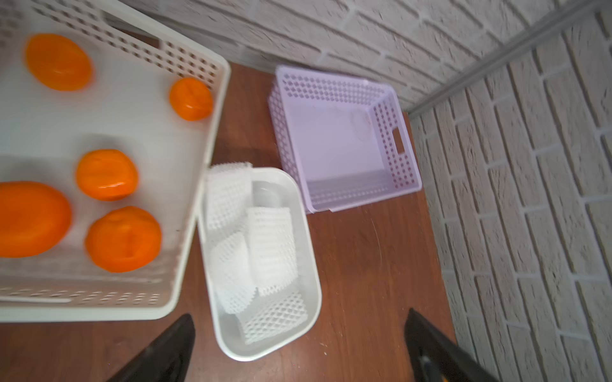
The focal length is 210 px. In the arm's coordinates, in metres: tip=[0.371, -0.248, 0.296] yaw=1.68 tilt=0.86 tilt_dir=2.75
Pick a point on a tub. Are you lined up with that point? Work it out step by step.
Tub: at (314, 280)
Where the gripper would land if it went straight down: (218, 279)
Gap right in the picture ~ 0.147 m
Gap up in the picture ~ -0.008 m
Picture right, in the arm's axes = (cos(yaw), sin(yaw)) = (cos(1.68), sin(1.68)) = (-0.109, 0.994)
Picture up, in the arm's axes = (-sin(yaw), cos(yaw)) = (-0.994, -0.109)
Move = gap right * picture right + gap up * picture up = 0.147 * (-0.109, 0.994) + (-0.008) * (-0.994, -0.109) = (-0.008, 0.147) m
Goal = tip + move = (0.371, -0.248) + (-0.008, 0.147) = (0.363, -0.101) m
Length of the move = sqrt((-0.008)**2 + 0.147**2) = 0.147 m
Lined up (within 0.02 m)? 0.147 >= 0.02, so no
